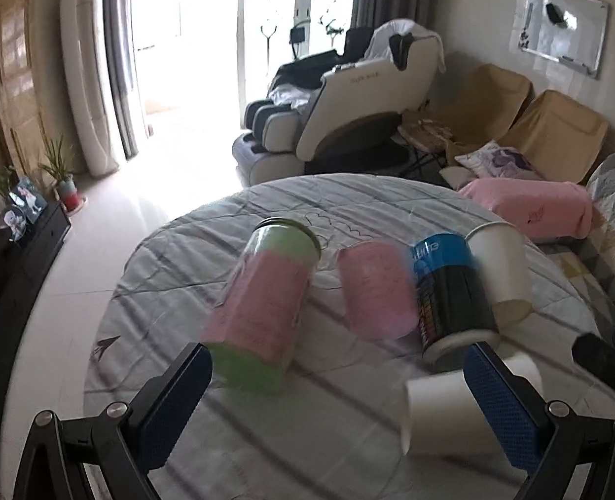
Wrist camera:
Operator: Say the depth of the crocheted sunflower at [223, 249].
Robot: This photo doesn't show any crocheted sunflower.
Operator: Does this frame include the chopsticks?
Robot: No
Operator: Give a pixel on any table, and its distance along the optical axis in inches.
Robot: [322, 475], 6.4 inches
Operator: Which of point [554, 73] and point [558, 375] is at the greater distance from the camera?
Robot: Point [554, 73]
